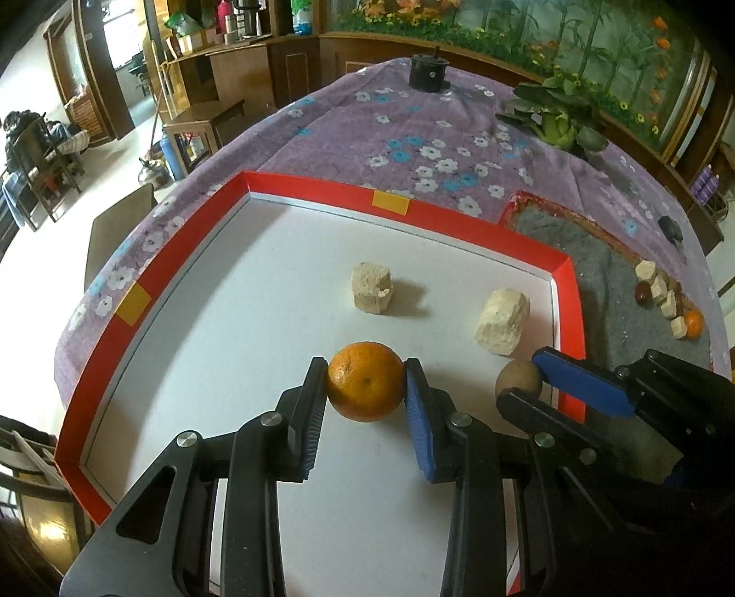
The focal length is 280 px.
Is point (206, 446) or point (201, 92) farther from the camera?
point (201, 92)

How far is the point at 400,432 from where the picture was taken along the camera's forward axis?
12.3 cm

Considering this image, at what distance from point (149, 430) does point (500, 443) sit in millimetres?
170

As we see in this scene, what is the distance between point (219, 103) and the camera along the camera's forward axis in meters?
1.01

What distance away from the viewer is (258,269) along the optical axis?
17.4cm

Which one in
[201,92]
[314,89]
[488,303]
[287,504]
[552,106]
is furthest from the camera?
[201,92]

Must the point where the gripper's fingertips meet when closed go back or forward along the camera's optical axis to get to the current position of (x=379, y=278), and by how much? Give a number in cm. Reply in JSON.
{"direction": "forward", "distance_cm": 2.2}

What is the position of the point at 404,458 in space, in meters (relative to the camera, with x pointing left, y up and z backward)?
(-0.019, -0.074, -0.117)

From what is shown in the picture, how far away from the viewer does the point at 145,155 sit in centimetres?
137.5

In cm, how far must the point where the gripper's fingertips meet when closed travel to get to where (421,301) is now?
5.8

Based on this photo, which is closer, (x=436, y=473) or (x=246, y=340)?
(x=436, y=473)

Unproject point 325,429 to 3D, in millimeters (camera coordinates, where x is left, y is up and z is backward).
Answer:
(18, -61, -124)

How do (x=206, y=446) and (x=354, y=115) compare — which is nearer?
(x=206, y=446)

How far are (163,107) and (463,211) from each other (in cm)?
221.4

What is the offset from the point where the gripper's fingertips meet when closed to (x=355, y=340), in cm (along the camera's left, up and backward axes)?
(0.4, 1.3, -1.9)

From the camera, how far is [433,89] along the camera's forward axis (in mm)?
373

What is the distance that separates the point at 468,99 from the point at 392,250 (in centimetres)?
39.4

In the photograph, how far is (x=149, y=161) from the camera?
1302 mm

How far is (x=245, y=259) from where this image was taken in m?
0.18

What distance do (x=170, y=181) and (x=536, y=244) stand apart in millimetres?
1980

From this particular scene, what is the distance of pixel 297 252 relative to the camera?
0.18m

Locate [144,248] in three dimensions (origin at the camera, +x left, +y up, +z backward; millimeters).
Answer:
(186, 43, -183)

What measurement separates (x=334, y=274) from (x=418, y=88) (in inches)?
16.38

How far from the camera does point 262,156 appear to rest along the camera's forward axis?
0.829 ft

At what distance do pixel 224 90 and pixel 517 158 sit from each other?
1.61 meters

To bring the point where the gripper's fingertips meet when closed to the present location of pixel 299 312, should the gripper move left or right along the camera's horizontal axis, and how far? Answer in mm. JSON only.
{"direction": "left", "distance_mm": 36}

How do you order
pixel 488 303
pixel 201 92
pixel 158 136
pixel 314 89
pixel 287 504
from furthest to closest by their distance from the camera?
1. pixel 158 136
2. pixel 201 92
3. pixel 314 89
4. pixel 488 303
5. pixel 287 504
